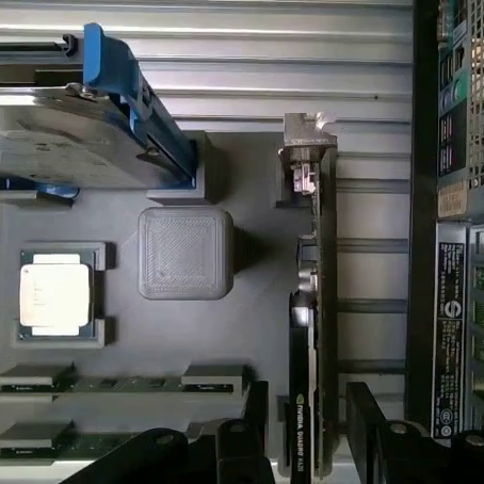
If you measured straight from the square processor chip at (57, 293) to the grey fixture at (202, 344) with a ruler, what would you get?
9.2 centimeters.
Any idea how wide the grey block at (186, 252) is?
2.8 centimeters.
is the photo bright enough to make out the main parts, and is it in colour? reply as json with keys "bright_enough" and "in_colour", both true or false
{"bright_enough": true, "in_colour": true}
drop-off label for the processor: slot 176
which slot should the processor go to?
slot 176
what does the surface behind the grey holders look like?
it's a silvery metal surface with long ridges running across it.
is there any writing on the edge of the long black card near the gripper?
yes, there's writing on the edge of the card.
